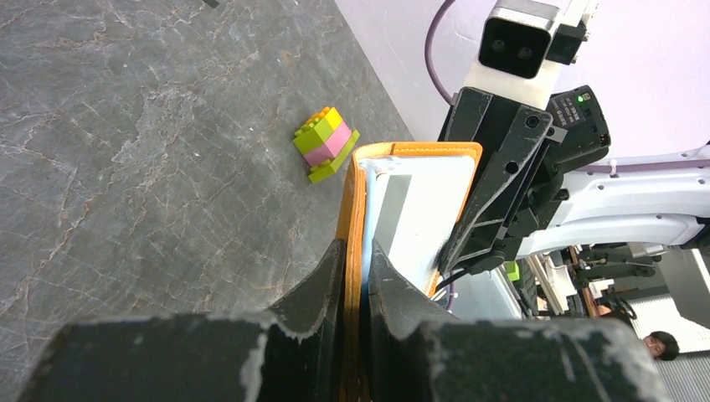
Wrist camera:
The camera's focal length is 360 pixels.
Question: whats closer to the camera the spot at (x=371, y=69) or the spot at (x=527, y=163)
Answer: spot at (x=527, y=163)

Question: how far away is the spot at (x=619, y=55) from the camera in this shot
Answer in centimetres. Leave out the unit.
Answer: 58.2

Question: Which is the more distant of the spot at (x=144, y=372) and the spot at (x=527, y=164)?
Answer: spot at (x=527, y=164)

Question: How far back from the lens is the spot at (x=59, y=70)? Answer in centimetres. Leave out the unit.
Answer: 21.5

